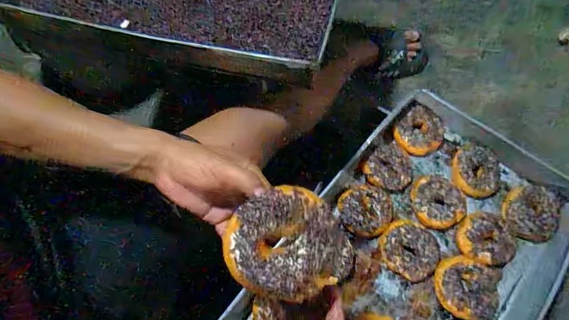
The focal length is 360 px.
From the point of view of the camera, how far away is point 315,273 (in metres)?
0.323

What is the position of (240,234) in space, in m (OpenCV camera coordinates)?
(-0.039, 0.066, 0.320)

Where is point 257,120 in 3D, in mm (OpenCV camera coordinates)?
(-41, -60, 552)

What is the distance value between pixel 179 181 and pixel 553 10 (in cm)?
114.7

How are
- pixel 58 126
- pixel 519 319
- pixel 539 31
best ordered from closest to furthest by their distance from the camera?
1. pixel 58 126
2. pixel 519 319
3. pixel 539 31

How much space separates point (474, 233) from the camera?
2.119ft

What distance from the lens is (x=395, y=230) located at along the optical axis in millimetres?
648

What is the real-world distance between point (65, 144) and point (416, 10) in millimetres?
1042

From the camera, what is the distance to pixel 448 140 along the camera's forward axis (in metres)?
0.730

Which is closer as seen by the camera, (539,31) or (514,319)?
(514,319)

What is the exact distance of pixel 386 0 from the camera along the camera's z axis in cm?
111.3

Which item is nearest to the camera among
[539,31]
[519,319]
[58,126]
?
[58,126]

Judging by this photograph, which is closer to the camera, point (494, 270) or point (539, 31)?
point (494, 270)

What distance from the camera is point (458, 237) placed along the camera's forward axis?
65.3 centimetres

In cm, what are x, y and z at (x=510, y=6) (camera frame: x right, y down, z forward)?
(64.1, -43.5, 103.4)

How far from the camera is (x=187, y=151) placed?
1.164ft

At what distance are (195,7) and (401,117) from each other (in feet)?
1.427

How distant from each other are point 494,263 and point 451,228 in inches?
3.46

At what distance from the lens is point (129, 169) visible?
36.6 centimetres

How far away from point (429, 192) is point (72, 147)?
574mm

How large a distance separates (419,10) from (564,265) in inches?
30.70

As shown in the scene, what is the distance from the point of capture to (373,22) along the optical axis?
3.686 feet

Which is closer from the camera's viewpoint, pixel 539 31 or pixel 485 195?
pixel 485 195
